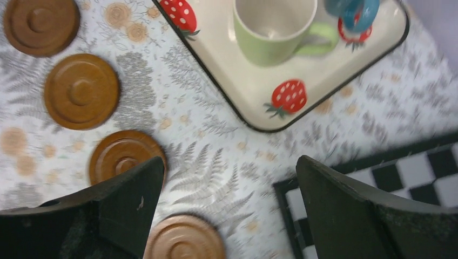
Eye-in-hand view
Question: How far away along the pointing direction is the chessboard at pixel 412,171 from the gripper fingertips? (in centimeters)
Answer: 6.6 cm

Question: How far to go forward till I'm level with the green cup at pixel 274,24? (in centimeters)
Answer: 24.3 cm

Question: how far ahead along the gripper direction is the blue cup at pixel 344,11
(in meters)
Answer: 0.226 m

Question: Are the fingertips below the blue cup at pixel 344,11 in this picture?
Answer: yes

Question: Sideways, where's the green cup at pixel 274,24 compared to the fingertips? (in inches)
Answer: 2.4 in right

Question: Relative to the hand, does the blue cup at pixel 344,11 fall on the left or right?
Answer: right

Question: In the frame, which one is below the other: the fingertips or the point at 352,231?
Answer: the point at 352,231

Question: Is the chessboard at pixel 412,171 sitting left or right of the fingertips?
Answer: right

